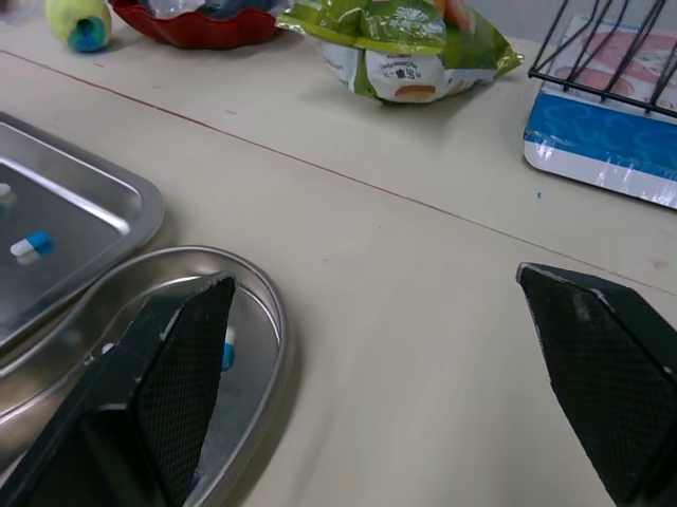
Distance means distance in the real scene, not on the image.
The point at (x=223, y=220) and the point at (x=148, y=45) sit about 335 mm from each other.
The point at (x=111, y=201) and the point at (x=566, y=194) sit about 319 mm from each other.
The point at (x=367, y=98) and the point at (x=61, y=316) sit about 316 mm from each other.
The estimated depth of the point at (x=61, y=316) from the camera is 197 mm.
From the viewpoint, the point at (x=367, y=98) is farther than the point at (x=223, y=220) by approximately 134 mm.
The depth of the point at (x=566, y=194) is 303 mm.
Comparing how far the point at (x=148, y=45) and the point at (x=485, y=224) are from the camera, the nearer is the point at (x=485, y=224).
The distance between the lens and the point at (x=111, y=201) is 268 mm.
